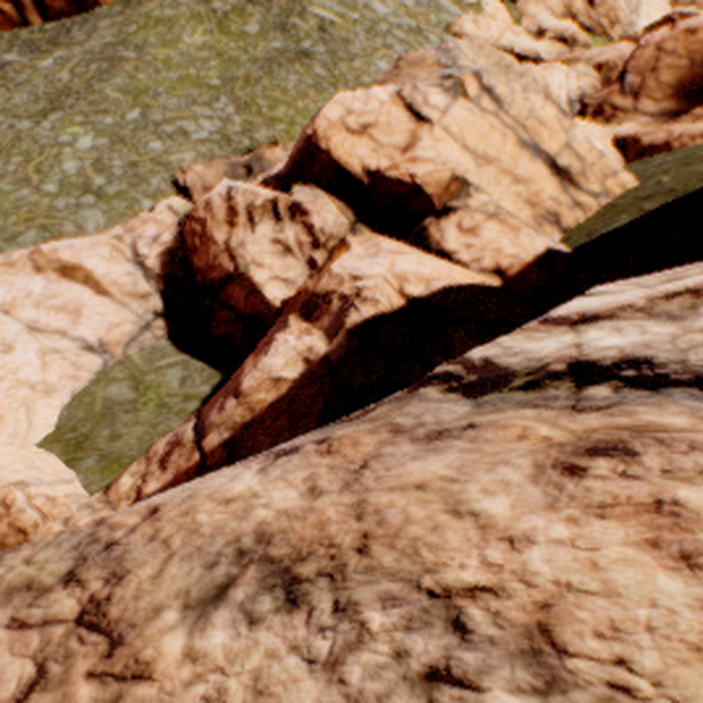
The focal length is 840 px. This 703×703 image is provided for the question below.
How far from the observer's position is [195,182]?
32532mm

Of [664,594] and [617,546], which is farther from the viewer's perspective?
[617,546]

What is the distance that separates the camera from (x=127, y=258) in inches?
1095

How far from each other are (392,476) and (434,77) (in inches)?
1086

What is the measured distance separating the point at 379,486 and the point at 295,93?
38559 millimetres

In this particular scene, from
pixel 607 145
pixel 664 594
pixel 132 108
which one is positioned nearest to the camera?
pixel 664 594

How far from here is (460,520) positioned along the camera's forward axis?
82.9 inches

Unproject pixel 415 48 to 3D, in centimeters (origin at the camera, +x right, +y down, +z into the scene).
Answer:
(303, -1514, 4416)

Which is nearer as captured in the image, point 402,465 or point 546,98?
point 402,465

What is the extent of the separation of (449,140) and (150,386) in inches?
466

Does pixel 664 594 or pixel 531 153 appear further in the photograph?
pixel 531 153

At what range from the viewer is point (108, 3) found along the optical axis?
4704 centimetres

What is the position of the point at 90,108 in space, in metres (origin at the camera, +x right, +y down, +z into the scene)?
(-11.68, -10.62, 37.14)

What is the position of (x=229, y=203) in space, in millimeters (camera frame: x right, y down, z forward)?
(-3897, -4531, 26296)

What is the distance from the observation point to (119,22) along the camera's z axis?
4395 centimetres

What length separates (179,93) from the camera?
38170mm

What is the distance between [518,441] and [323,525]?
0.87 m

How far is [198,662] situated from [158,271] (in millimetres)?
26673

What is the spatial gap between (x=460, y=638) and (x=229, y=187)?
26.0 metres

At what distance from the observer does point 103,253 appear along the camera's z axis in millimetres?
27660

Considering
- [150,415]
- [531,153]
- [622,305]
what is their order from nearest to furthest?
[622,305] < [150,415] < [531,153]

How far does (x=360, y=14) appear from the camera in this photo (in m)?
45.1

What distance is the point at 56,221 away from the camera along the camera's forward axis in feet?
100.0
